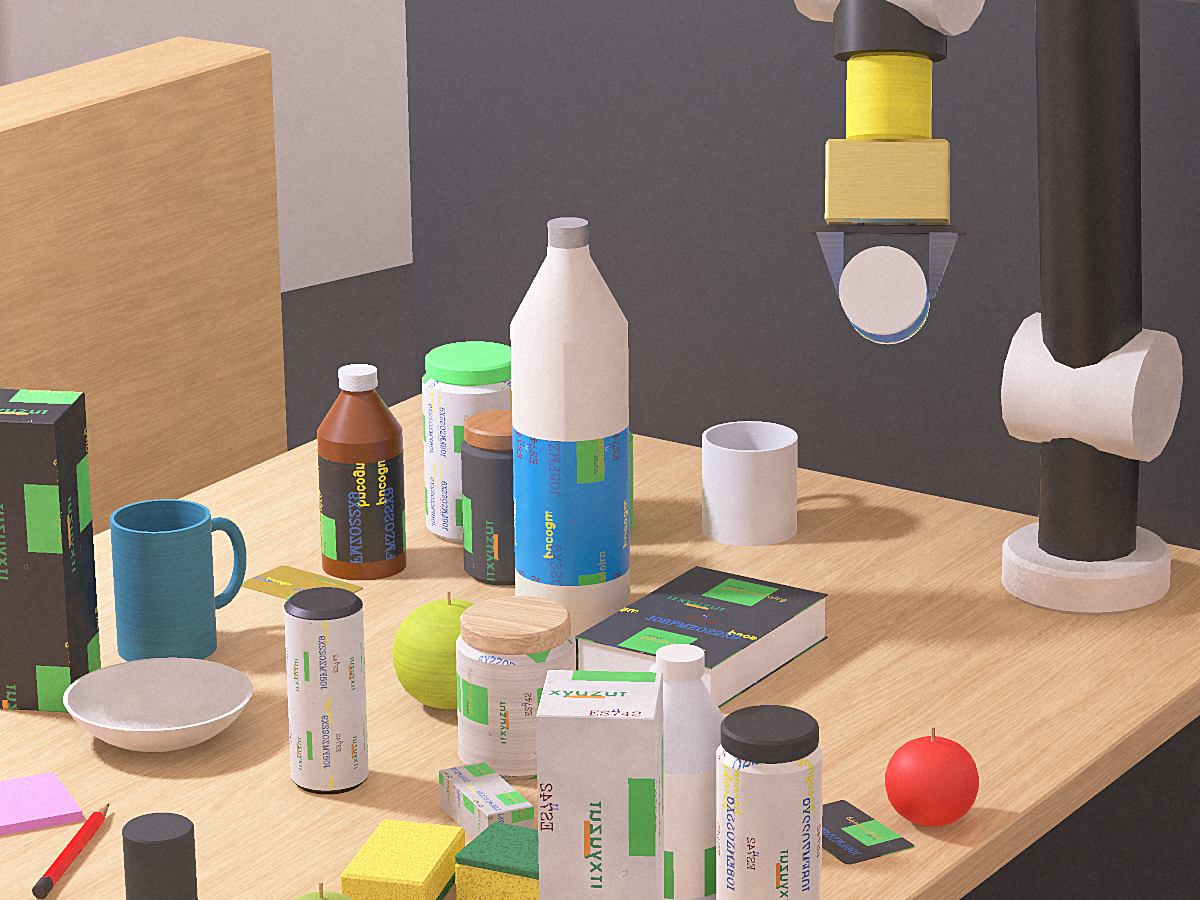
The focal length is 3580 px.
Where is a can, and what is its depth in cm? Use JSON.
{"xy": [326, 690], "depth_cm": 240.6}
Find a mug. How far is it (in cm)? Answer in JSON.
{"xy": [749, 483], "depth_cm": 286.7}
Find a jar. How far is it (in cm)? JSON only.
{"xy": [769, 805], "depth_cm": 217.0}
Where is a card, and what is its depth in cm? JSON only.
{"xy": [292, 582], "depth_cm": 281.5}
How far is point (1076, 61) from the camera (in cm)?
259.3
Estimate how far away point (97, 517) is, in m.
3.87
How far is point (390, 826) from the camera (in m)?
2.32
